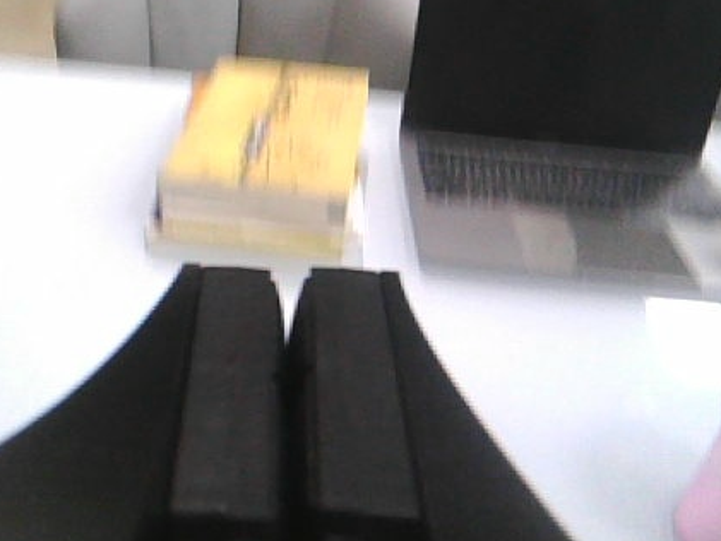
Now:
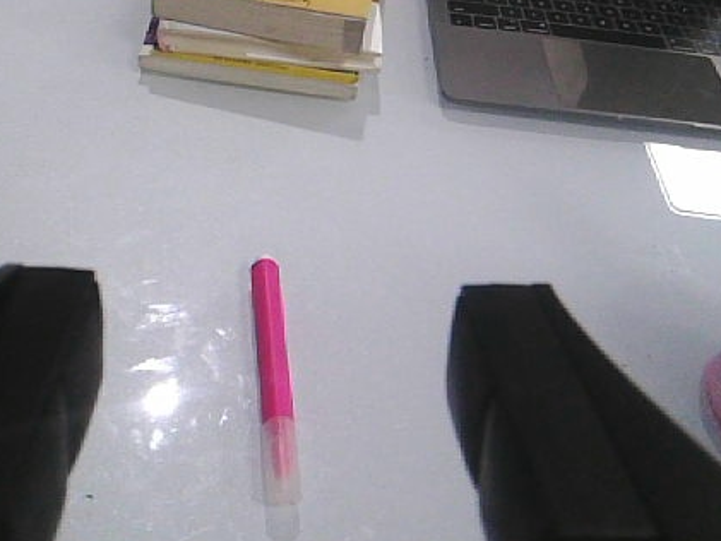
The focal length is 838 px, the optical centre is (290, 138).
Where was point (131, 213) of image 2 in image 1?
hidden
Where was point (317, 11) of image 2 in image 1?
[304, 191]
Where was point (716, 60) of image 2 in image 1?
[670, 223]
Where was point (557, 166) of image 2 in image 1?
[531, 324]
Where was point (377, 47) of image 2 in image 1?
[359, 219]
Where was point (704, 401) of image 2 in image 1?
[677, 533]
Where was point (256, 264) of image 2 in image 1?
hidden
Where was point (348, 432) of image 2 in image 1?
out of view
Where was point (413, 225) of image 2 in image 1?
hidden
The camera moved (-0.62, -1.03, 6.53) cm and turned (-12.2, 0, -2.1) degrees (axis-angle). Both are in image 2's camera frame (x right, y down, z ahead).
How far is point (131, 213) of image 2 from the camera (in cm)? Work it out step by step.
Same point in image 1: hidden, so can't triangulate
Depth ≈ 49.3 cm
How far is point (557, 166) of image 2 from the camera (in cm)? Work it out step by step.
Same point in image 1: (531, 324)
Lens distortion: small
Corrected for the turn = (531, 324) rotated by (12.2, 0, 2.1) degrees = (521, 151)
Disparity in x = 521 − 557 = -36 px
Pixels from centre = 521 − 290 = 231 px
Depth = (focal length × move right − pixels from centre × move ahead) / disparity = (838 × (-0.62) − 231 × 6.53) / (-36) = (-519.56 − 1508.43) / (-36) = -2027.99 / (-36) = 56.3 cm
